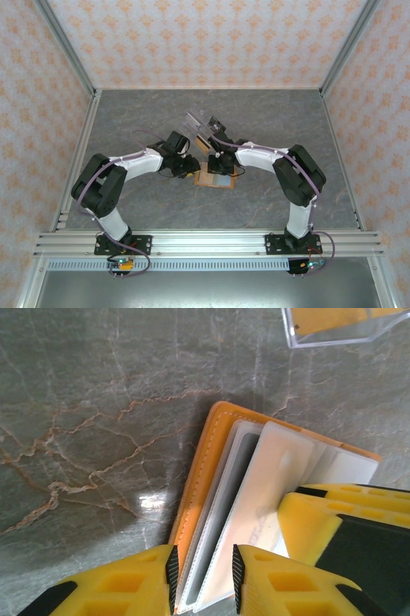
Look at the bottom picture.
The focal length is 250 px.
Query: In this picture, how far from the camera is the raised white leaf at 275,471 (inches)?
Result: The depth of the raised white leaf at 275,471 is 4.8 in.
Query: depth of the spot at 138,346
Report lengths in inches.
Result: The spot at 138,346 sits 3.1 in from the camera.
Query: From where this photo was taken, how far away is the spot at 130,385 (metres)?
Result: Along the camera's viewing axis, the spot at 130,385 is 0.082 m out.
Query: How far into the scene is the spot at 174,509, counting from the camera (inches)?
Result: Seen from the camera, the spot at 174,509 lies at a depth of 4.3 in.
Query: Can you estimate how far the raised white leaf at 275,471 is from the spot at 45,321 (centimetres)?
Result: A string stretched from the spot at 45,321 to the raised white leaf at 275,471 would measure 10.3 cm.
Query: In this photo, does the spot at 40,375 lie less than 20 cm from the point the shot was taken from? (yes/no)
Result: yes
